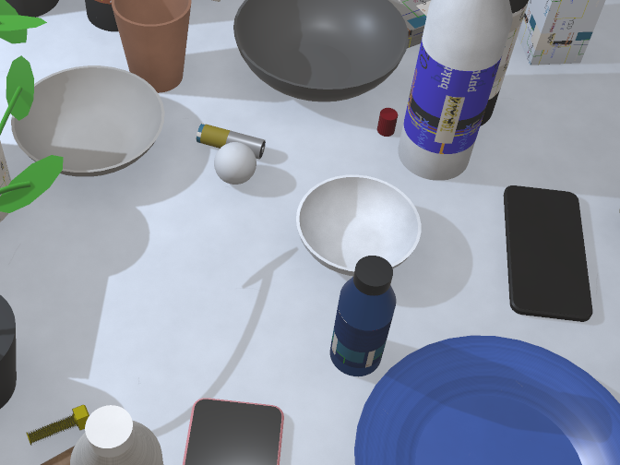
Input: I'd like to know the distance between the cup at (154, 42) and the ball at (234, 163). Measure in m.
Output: 0.160 m
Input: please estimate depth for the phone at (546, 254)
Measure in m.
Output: 0.890 m
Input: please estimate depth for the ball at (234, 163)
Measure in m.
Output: 0.894 m
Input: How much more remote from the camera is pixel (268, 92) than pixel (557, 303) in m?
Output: 0.160 m
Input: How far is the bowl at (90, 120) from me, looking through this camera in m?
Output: 0.962 m
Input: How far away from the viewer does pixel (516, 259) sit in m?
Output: 0.883 m
